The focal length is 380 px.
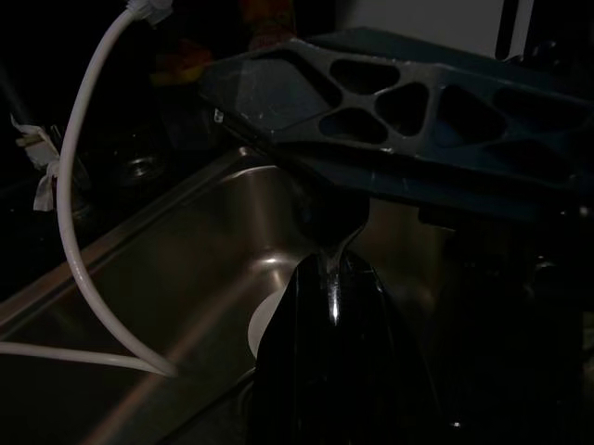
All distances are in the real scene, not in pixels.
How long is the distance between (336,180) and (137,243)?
44.3 cm

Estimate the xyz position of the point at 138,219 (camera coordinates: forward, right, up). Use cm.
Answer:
(46.9, -20.1, -0.1)

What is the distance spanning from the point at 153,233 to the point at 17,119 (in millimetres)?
182

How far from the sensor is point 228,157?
584mm

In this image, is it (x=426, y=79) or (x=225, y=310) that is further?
(x=225, y=310)

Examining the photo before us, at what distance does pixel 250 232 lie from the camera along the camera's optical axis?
0.594 m

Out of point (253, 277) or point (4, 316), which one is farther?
point (253, 277)

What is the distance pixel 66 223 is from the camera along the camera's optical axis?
0.310 m

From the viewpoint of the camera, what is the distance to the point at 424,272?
501mm

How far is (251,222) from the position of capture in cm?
58.9

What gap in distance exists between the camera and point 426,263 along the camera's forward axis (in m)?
0.493

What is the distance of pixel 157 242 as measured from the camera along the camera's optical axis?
476 millimetres

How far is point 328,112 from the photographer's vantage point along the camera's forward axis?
0.062 metres

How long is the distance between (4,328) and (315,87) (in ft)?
1.389

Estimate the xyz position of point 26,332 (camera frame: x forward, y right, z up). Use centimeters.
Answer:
(36.3, -26.6, -11.1)

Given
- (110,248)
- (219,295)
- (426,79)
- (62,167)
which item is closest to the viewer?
(426,79)

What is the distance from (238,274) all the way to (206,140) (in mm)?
214
